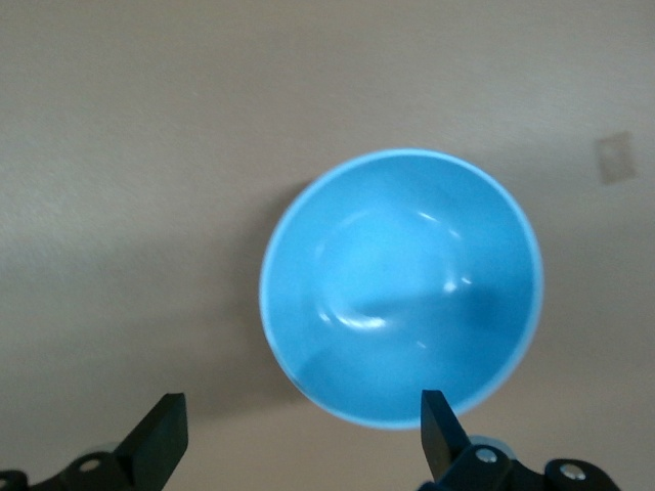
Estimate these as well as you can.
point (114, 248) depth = 22.2 cm
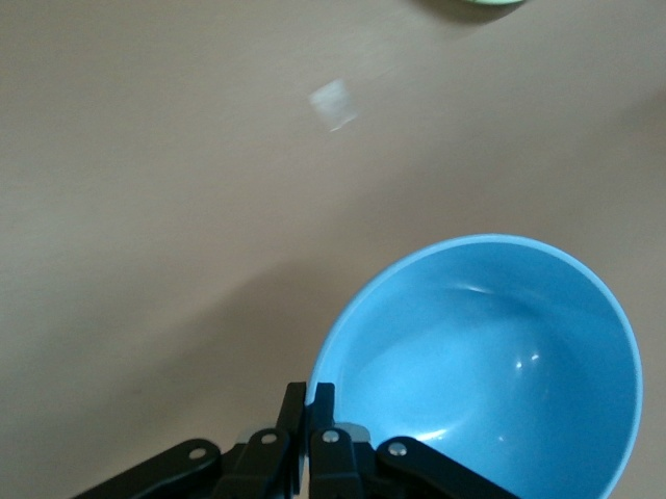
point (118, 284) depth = 27.1 cm
